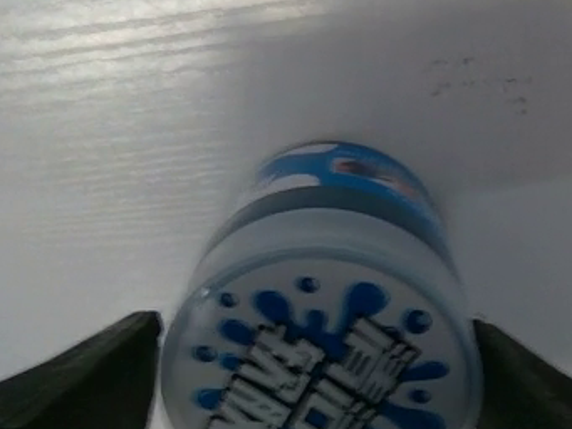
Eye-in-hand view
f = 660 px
camera distance difference the spot at pixel 272,139 vs the spot at pixel 289,341:
2.3 inches.
estimated depth of the round disc at 322,413:
5.0 inches.
the spot at pixel 254,272 range from camera:
4.7 inches.
the round disc at 322,413 distance from the spot at pixel 272,139:
3.2 inches.
the spot at pixel 24,41 distance to camera:
7.1 inches.
the spot at pixel 24,113 z distance from camera:
7.4 inches.
depth at the spot at pixel 254,381:
5.0 inches.
